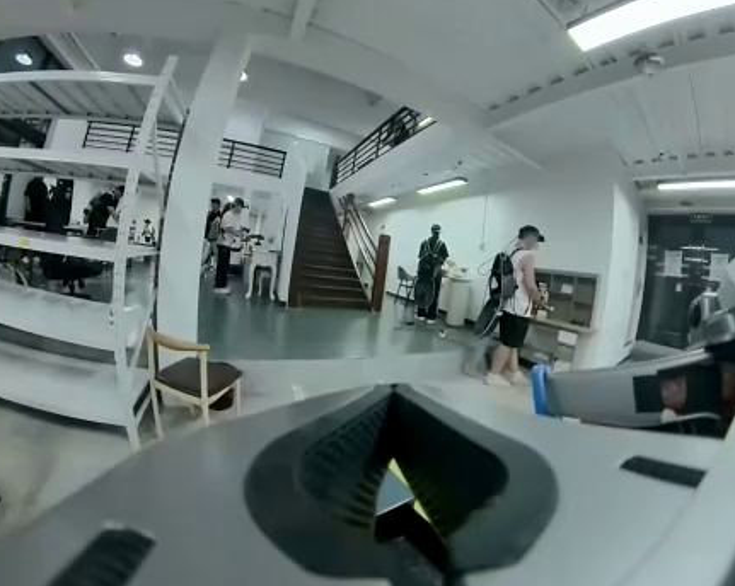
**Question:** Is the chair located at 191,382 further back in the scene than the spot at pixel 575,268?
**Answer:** no

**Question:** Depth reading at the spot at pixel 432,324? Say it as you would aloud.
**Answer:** three hundred fifty-one centimetres

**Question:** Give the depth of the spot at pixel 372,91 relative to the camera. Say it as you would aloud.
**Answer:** one hundred seventy-five centimetres

